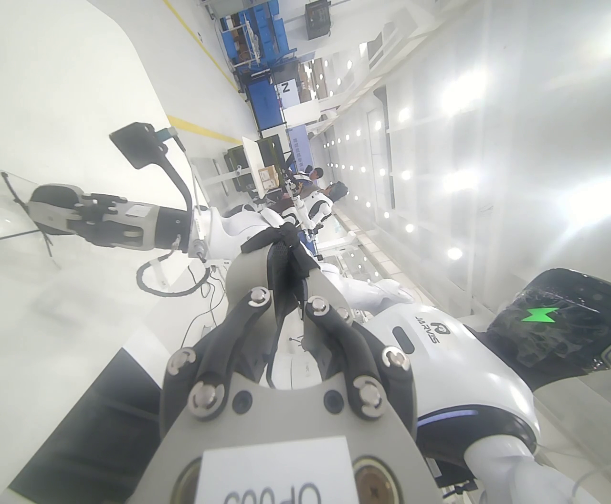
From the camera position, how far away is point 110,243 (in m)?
0.246

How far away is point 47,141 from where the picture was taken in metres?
0.317

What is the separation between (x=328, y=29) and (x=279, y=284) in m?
6.232

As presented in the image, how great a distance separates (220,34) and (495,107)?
5.228 metres

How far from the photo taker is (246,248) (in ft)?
0.423

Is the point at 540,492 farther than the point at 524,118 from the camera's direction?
No

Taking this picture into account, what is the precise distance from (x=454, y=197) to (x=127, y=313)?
493.2cm

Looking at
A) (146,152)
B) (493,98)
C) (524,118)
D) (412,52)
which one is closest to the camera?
(146,152)

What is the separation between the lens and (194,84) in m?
2.776

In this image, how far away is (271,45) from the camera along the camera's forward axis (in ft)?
14.872

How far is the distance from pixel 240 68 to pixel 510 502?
21.618 feet

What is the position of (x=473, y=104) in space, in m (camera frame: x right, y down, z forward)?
(2.767, -2.245, 3.284)

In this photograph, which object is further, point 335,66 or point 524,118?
point 335,66

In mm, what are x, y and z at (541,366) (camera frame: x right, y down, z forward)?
(493, 232, 424)

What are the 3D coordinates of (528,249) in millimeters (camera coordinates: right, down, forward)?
(3279, -13, 2979)

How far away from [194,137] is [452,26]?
14.301ft

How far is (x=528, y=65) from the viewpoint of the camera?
101.90 inches

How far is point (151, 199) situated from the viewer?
50.5cm

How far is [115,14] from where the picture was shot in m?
1.608

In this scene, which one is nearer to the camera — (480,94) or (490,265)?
(480,94)

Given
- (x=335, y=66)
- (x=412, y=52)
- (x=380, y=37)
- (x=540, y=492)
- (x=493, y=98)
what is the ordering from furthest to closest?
(x=335, y=66), (x=380, y=37), (x=412, y=52), (x=493, y=98), (x=540, y=492)

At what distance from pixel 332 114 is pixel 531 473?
733.4 cm

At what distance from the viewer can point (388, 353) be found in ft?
0.242
